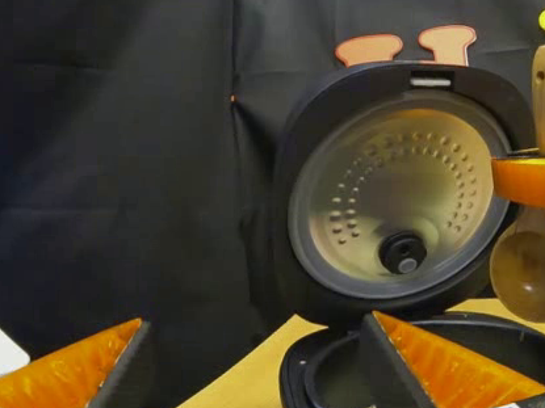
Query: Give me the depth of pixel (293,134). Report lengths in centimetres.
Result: about 26.8 centimetres
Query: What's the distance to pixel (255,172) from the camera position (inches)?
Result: about 38.2 inches
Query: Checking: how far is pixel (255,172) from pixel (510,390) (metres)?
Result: about 0.900 metres
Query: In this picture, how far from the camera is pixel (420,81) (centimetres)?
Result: about 24.5 centimetres
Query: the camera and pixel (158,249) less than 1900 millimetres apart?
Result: yes
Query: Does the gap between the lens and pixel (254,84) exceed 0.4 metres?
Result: yes
